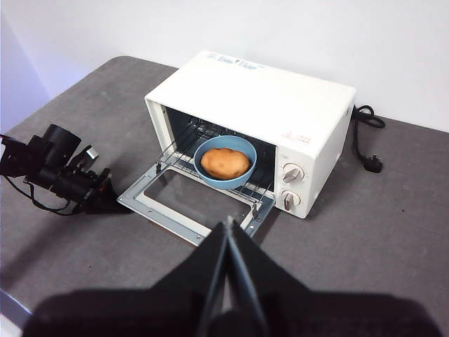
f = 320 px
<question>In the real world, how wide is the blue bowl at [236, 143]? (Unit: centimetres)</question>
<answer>11.8 cm.</answer>
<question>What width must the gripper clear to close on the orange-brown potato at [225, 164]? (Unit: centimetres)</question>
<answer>6.1 cm.</answer>
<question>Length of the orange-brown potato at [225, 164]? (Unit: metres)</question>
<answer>0.093 m.</answer>
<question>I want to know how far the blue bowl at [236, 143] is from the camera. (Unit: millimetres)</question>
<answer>612 mm.</answer>
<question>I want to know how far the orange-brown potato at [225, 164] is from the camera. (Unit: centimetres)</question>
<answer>58.8 cm.</answer>
